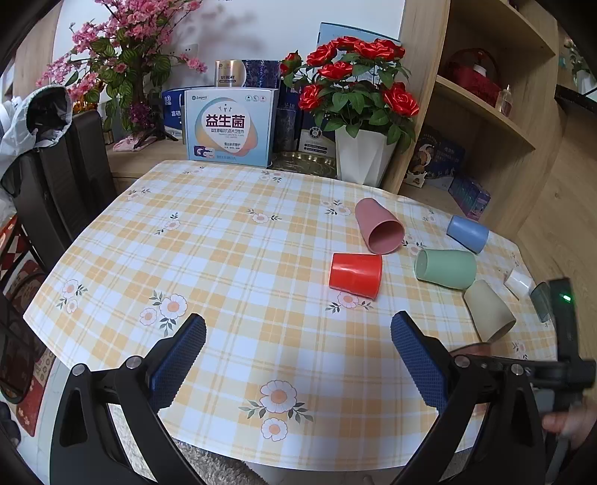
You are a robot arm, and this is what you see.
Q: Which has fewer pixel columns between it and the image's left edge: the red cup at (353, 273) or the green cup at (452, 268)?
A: the red cup
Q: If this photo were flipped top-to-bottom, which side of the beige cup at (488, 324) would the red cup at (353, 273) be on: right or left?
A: left
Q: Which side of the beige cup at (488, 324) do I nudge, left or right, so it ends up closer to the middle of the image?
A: right
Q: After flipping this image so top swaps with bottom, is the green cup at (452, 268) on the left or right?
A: right
